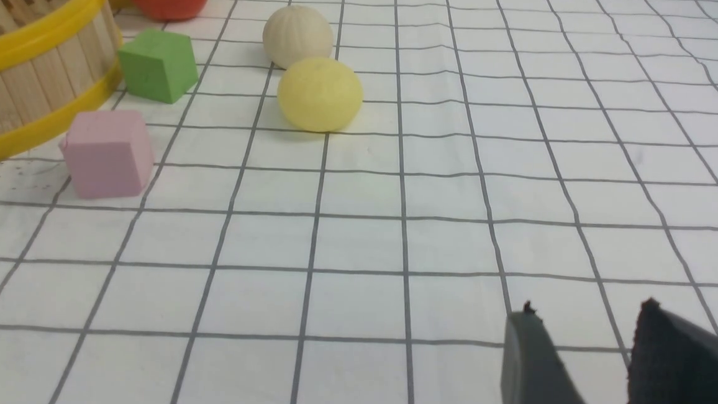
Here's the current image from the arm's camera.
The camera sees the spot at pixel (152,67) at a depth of 37.5 centimeters.
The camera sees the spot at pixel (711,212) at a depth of 31.5 centimeters.
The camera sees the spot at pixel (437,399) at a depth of 22.9 centimeters.
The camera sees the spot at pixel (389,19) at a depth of 49.9 centimeters.
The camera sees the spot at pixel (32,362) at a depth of 24.0 centimeters.
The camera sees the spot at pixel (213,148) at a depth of 35.5 centimeters.
